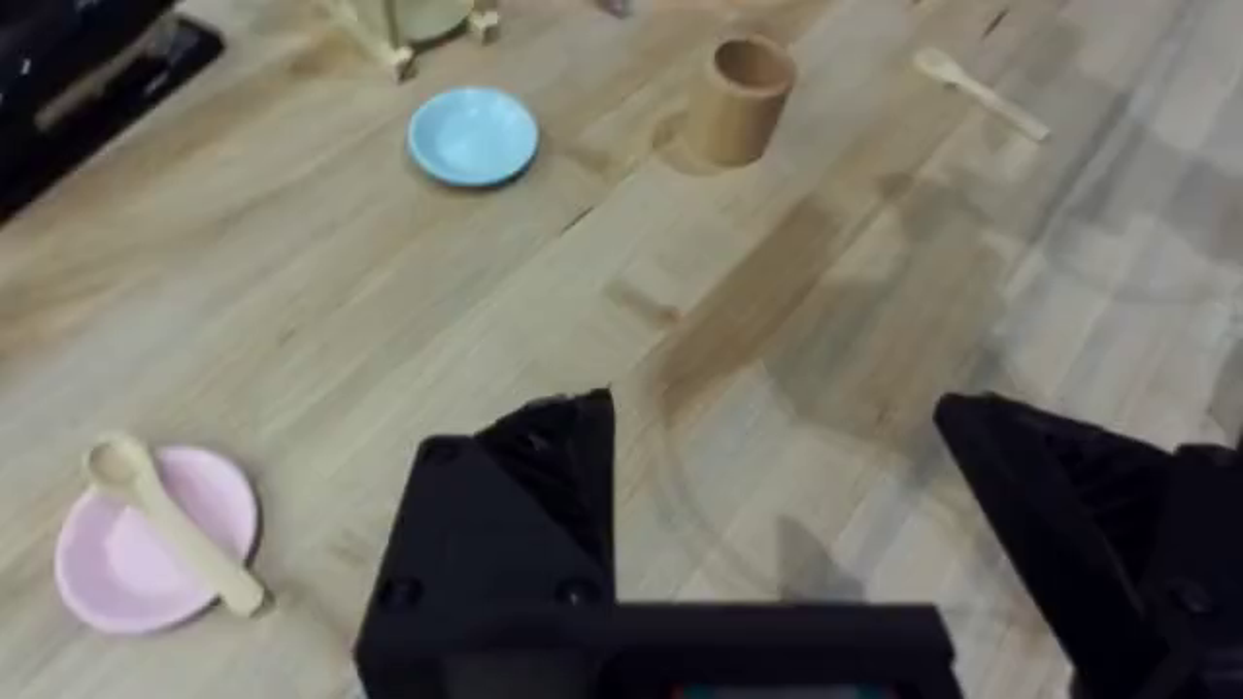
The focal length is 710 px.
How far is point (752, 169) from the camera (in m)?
0.47
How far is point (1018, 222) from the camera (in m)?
0.47
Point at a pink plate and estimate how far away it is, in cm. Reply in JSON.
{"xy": [142, 560], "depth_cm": 30.9}
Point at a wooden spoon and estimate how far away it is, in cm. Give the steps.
Location: (173, 523)
Endpoints: (95, 445), (267, 597)
Size in pixels = sqrt((267 - 95)^2 + (597 - 445)^2) = 230 px
True size: about 10.6 cm
Distance = focal length * true size / size in pixels = 710 * 10.6 / 230 = 32.7 cm
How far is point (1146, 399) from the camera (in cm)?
41.8
